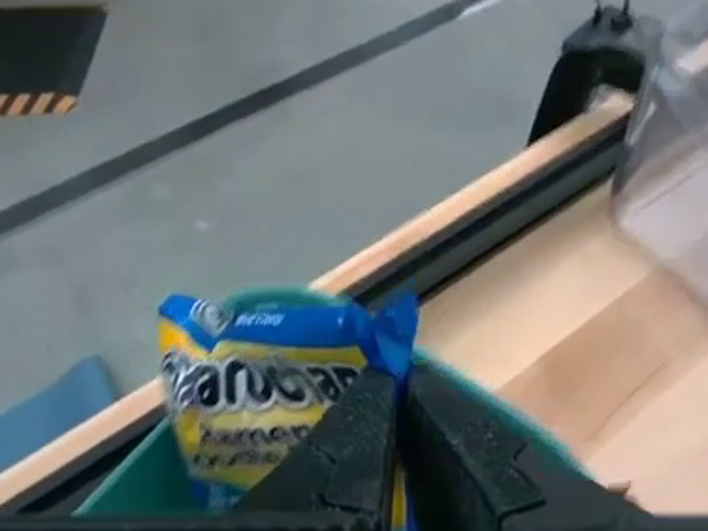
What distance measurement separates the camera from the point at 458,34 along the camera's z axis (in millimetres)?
1825

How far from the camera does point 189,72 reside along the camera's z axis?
176.9 cm

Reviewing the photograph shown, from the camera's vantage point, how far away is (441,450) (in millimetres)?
77

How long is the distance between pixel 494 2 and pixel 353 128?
70.2cm

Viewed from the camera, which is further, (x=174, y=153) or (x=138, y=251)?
(x=174, y=153)

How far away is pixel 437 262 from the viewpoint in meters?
0.29

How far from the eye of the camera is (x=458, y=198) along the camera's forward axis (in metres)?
0.31

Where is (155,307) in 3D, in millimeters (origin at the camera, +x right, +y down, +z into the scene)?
(-434, 93, 1319)

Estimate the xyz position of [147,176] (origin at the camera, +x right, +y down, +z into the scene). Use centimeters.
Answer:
(-52.2, -22.5, 153.7)

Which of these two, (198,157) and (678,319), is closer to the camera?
(678,319)

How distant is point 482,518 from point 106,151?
1697 millimetres

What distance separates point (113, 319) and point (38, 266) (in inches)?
9.89

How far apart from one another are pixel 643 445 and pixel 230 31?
1874 millimetres

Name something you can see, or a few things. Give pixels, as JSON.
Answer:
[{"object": "blue packet", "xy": [268, 390]}]

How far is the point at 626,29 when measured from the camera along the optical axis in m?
0.35

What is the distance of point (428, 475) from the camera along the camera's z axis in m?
0.08

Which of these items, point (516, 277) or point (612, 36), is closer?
point (516, 277)

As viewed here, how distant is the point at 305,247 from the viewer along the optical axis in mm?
1397
